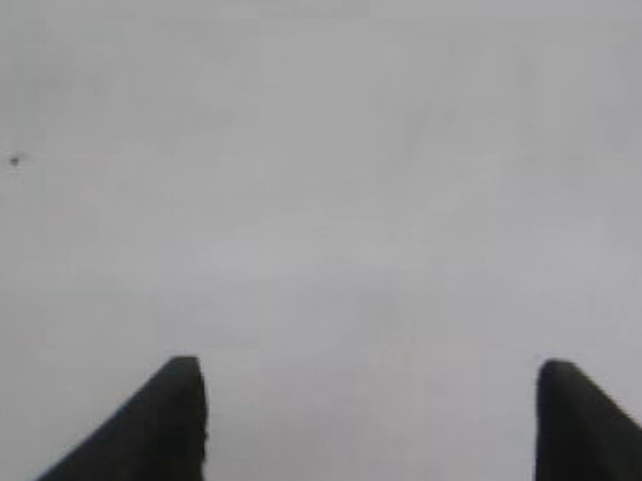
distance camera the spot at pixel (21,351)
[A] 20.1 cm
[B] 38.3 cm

[B] 38.3 cm

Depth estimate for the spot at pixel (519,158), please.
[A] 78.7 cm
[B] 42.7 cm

[B] 42.7 cm

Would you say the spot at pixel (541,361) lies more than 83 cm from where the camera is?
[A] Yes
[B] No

[B] No

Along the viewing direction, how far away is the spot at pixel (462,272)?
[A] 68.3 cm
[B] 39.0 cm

[B] 39.0 cm

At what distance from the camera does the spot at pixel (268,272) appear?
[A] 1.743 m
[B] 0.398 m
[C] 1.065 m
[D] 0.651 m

[B] 0.398 m

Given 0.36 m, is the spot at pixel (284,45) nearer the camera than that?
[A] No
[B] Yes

[A] No

